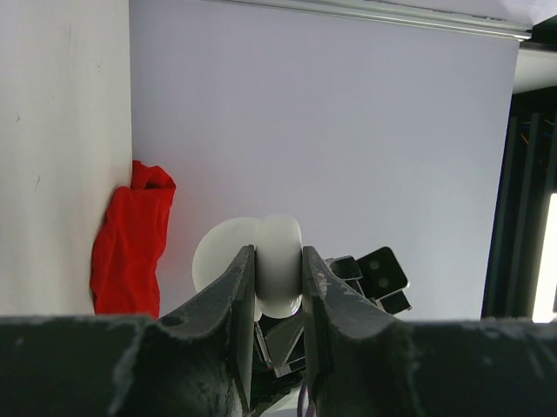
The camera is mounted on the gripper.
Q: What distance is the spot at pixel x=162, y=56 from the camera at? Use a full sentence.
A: The estimated depth of the spot at pixel x=162, y=56 from the camera is 699 millimetres.
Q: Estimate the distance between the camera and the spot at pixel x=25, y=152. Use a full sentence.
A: In camera coordinates, the spot at pixel x=25, y=152 has a depth of 280 millimetres.
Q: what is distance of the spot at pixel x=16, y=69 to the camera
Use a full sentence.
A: From the lens, the spot at pixel x=16, y=69 is about 265 millimetres away.
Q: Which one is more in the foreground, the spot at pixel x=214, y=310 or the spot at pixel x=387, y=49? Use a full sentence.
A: The spot at pixel x=214, y=310 and the spot at pixel x=387, y=49 differ in depth, and the closer of them is the spot at pixel x=214, y=310.
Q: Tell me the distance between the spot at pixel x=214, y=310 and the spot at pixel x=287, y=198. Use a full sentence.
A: The distance of the spot at pixel x=214, y=310 from the spot at pixel x=287, y=198 is about 716 millimetres.
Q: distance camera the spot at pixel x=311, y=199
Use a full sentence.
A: The camera is separated from the spot at pixel x=311, y=199 by 807 millimetres.
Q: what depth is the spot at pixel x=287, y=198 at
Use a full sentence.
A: Along the camera's viewing axis, the spot at pixel x=287, y=198 is 795 millimetres out.
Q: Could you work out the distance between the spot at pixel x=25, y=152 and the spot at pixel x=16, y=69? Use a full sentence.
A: Going straight from the spot at pixel x=25, y=152 to the spot at pixel x=16, y=69 covers 65 millimetres.
